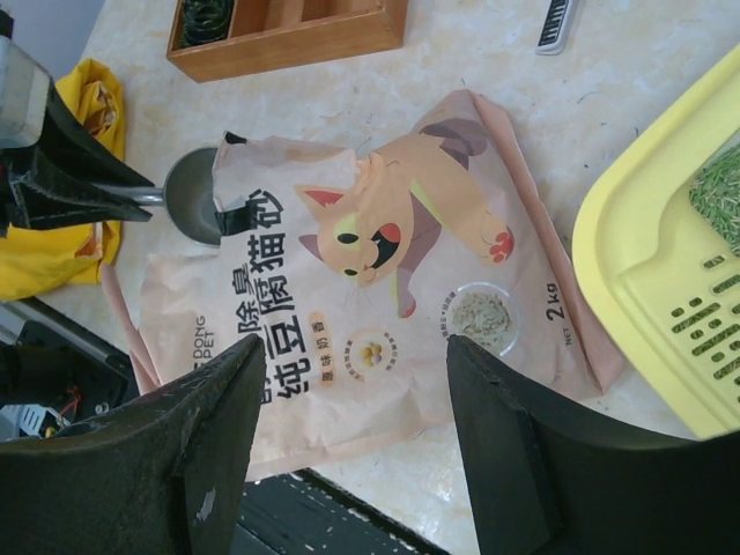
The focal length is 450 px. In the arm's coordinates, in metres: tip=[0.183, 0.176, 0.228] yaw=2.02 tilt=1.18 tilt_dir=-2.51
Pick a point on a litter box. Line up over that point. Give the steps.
Litter box: at (656, 272)
Where the gripper would land: (476, 379)
Error right in the image ~ 0.109 m
Error up in the image ~ 0.045 m
Image right, in the arm's axes = (cos(yaw), sin(yaw)) = (cos(2.02), sin(2.02)) = (-0.434, 0.901)
Image up, in the arm's axes = (-sin(yaw), cos(yaw)) = (-0.901, -0.434)
Move = error right * image right + error up * image up = 0.109 * (-0.434, 0.901) + 0.045 * (-0.901, -0.434) = (-0.088, 0.079) m
Goal = tip + move = (0.183, 0.176) + (-0.088, 0.079) = (0.095, 0.255) m
Length of the move = sqrt((-0.088)**2 + 0.079**2) = 0.118 m
Lined up to begin with (within 0.02 m)? 0.118 >= 0.02, so no
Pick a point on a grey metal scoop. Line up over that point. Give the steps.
Grey metal scoop: at (186, 195)
Where the gripper would land: (476, 379)
Error right in the image ~ -0.196 m
Error up in the image ~ 0.137 m
Image right, in the arm's axes = (cos(yaw), sin(yaw)) = (cos(2.02), sin(2.02)) = (-0.434, 0.901)
Image up, in the arm's axes = (-sin(yaw), cos(yaw)) = (-0.901, -0.434)
Move = error right * image right + error up * image up = -0.196 * (-0.434, 0.901) + 0.137 * (-0.901, -0.434) = (-0.038, -0.236) m
Goal = tip + move = (0.183, 0.176) + (-0.038, -0.236) = (0.145, -0.060) m
Length of the move = sqrt((-0.038)**2 + (-0.236)**2) = 0.239 m
Lined up to begin with (within 0.02 m)? 0.239 >= 0.02, so no
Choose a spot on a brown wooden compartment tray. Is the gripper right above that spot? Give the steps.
Brown wooden compartment tray: at (273, 34)
Where the gripper would land: (476, 379)
Error right in the image ~ -0.164 m
Error up in the image ~ 0.323 m
Image right, in the arm's axes = (cos(yaw), sin(yaw)) = (cos(2.02), sin(2.02)) = (-0.434, 0.901)
Image up, in the arm's axes = (-sin(yaw), cos(yaw)) = (-0.901, -0.434)
Move = error right * image right + error up * image up = -0.164 * (-0.434, 0.901) + 0.323 * (-0.901, -0.434) = (-0.220, -0.288) m
Goal = tip + move = (0.183, 0.176) + (-0.220, -0.288) = (-0.037, -0.112) m
Length of the move = sqrt((-0.220)**2 + (-0.288)**2) = 0.362 m
Lined up (within 0.02 m)? 0.362 >= 0.02, so no
